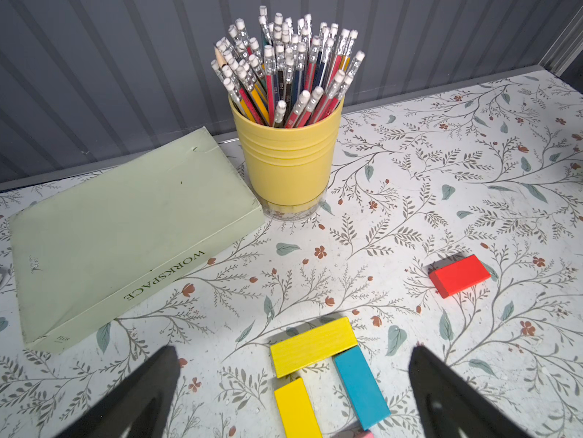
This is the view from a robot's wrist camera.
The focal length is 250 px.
### how far do I still have to push forward to be even with the pale green book
Give it in cm. Roughly is fine. Just the number.
20

### which one closer to gripper, the red block seen at (464, 274) or the yellow block seen at (327, 339)?
yellow block

### how far is the light blue block seen at (366, 397) away from the gripper tips
Give it in cm. Roughly is fine. Just the number.
19

